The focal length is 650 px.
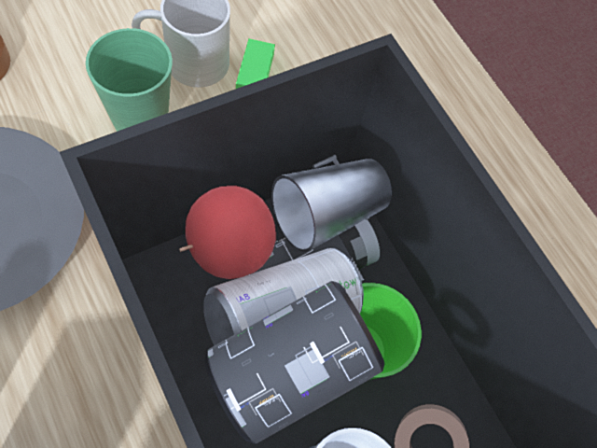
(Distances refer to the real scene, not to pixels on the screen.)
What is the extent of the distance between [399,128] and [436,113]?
68mm

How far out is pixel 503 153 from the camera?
806 mm

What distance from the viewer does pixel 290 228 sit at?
60.5 cm

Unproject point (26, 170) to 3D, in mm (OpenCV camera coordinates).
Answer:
(-299, -59, 720)

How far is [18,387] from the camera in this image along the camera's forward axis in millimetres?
632

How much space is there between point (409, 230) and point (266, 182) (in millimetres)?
160

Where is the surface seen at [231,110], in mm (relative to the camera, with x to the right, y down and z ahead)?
(-56, -94, 545)

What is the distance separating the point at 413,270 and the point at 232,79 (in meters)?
0.324

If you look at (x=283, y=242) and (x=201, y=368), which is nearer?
(x=283, y=242)

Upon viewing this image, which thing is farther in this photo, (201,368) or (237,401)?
(201,368)

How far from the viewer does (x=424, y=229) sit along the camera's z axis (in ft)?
2.127

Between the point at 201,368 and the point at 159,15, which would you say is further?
the point at 159,15

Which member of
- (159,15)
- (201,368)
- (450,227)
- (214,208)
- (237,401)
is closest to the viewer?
(237,401)

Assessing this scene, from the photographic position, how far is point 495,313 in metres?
0.587

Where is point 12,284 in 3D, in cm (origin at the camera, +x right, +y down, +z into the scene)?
(-28.9, 6.1, 66.2)

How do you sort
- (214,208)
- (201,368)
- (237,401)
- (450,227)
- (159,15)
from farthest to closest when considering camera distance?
1. (159,15)
2. (201,368)
3. (450,227)
4. (214,208)
5. (237,401)

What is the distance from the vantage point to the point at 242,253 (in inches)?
19.79

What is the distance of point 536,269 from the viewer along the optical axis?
50.4 cm

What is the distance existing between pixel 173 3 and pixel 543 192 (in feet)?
1.611

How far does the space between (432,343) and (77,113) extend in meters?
0.480

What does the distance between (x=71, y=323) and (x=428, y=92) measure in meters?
0.416

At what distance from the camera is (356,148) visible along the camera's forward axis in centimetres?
72.1

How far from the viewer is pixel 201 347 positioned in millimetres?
664
